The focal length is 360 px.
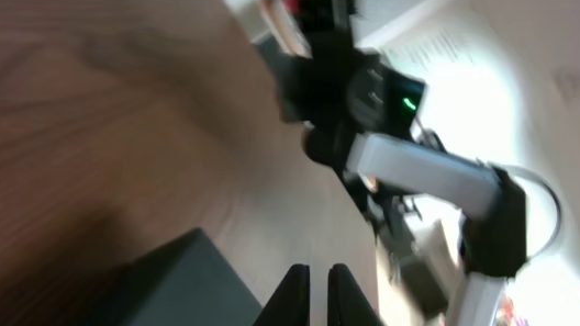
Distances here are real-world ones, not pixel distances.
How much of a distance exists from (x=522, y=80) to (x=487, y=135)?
23.76 inches

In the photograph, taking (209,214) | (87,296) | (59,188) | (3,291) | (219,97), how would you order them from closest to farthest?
(3,291), (87,296), (59,188), (209,214), (219,97)

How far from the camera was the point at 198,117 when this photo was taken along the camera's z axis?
0.54 metres

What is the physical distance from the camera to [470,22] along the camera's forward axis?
10.470 ft

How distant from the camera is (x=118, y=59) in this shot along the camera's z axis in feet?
1.47

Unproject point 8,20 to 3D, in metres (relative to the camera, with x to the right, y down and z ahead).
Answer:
(-0.259, -0.132, 0.344)

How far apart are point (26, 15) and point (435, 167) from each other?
1.484ft

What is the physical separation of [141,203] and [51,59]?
0.544ft

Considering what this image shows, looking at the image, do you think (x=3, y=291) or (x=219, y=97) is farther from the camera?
(x=219, y=97)

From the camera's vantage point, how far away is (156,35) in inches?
21.58

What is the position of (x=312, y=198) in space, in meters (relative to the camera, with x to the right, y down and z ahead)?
(0.051, 0.077, 0.791)

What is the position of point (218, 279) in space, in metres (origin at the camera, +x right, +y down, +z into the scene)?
(-0.058, 0.095, 0.299)

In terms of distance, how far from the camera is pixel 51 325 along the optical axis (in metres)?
0.26

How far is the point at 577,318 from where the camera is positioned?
3342 millimetres

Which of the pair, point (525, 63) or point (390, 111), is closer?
point (390, 111)

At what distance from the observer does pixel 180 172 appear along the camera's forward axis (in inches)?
17.83

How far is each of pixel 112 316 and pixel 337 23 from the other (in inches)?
11.38

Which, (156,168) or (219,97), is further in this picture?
(219,97)

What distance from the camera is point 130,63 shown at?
1.523 ft

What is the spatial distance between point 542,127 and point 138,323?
13.055 ft

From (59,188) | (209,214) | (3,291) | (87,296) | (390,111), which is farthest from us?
(209,214)

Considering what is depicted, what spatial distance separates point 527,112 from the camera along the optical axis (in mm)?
3267

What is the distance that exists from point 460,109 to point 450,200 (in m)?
3.44
